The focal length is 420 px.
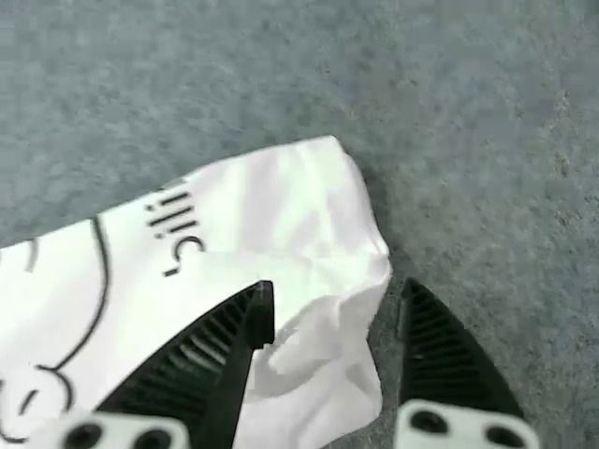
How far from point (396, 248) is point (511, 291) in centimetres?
5.5

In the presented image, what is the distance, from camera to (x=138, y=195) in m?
0.193

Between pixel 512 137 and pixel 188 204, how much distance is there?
0.152 meters

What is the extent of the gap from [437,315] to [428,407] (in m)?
0.041

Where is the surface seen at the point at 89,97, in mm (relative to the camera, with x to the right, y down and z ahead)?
(-92, -57, 198)

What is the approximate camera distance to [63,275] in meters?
0.169

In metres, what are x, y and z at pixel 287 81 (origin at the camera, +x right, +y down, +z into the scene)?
(-0.001, -0.066, 0.202)

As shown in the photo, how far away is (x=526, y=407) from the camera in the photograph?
0.188 metres

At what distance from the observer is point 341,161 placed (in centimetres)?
17.8

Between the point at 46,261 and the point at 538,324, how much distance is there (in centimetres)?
21.2

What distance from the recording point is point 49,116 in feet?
0.645

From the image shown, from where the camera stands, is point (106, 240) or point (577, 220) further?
point (577, 220)

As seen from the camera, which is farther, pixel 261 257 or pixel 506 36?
pixel 506 36

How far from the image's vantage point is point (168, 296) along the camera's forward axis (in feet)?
0.549

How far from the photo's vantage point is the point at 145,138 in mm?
196

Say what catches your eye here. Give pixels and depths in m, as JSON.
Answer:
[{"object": "shirt", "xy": [263, 215], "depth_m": 0.172}]

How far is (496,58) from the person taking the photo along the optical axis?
0.679ft

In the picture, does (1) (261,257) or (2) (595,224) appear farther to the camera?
(2) (595,224)
